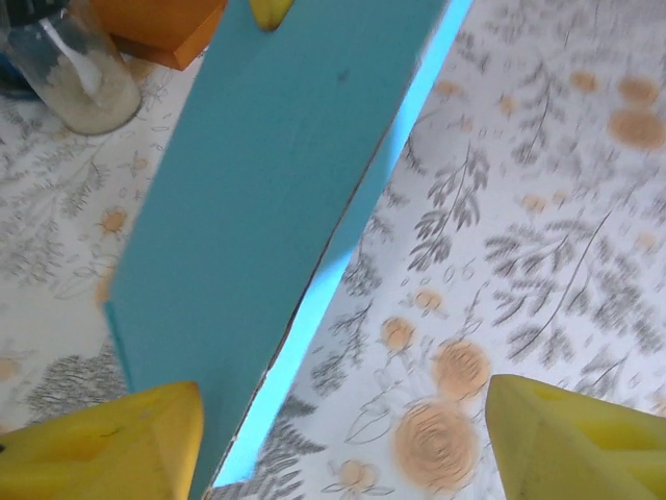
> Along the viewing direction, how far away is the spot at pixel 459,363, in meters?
0.217m
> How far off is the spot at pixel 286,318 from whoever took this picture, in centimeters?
10.2cm
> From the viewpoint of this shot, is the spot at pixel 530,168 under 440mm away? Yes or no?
Yes
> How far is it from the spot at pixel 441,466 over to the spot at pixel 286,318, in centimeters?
14.2cm
